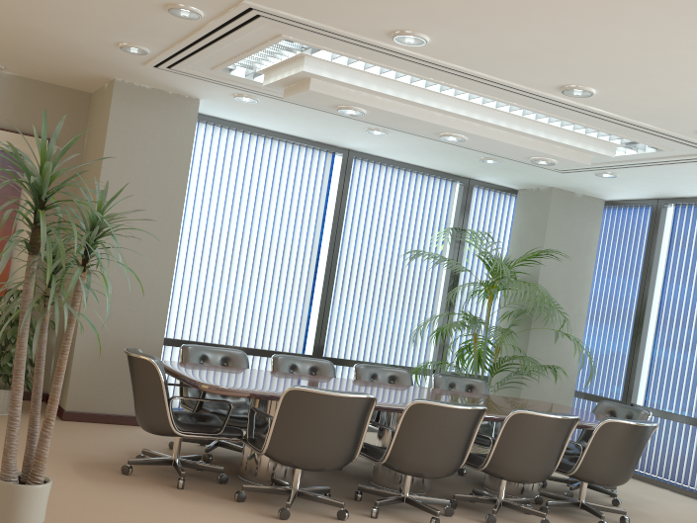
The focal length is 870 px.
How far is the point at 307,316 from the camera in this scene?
31.2 ft

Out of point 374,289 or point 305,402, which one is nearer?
point 305,402

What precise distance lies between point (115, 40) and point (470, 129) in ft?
9.06

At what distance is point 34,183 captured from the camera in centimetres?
371

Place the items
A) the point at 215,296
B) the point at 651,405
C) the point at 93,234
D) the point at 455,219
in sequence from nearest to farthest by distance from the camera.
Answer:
the point at 93,234 < the point at 215,296 < the point at 651,405 < the point at 455,219

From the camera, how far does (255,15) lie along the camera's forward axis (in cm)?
528

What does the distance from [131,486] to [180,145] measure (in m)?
3.45

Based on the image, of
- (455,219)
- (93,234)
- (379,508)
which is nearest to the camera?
(93,234)

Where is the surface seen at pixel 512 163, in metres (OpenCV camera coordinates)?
(1.65, -0.98, 8.96)

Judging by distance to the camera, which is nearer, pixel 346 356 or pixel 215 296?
pixel 215 296

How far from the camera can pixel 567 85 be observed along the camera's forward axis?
5890 millimetres

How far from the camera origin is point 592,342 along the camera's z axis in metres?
10.5

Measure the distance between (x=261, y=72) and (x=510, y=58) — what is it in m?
2.07

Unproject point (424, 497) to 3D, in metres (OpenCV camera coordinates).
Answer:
(0.54, 1.68, 6.15)

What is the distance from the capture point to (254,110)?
26.7 feet

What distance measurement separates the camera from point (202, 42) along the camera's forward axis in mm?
6031

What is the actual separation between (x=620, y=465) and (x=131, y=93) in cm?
511

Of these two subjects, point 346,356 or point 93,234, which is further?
point 346,356

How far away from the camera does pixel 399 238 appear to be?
10.00 meters

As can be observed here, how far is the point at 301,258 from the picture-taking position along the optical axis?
9.40m

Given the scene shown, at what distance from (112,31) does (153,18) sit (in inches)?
23.5

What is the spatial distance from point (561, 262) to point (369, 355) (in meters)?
2.44

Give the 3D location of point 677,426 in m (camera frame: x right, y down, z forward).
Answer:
(3.42, 1.72, 9.17)
